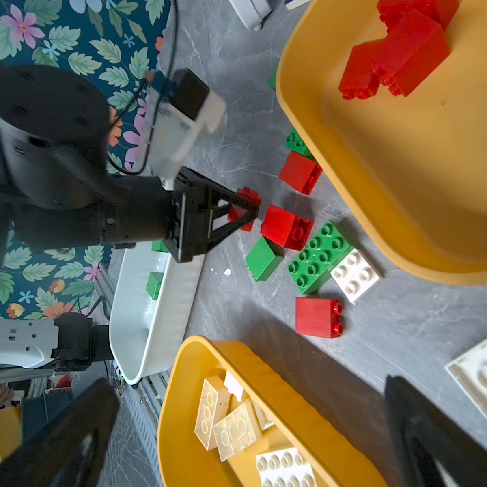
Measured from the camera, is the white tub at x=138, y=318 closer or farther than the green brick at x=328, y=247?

Farther

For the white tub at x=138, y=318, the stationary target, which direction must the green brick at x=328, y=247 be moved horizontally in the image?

Left

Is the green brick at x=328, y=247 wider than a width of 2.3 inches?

No

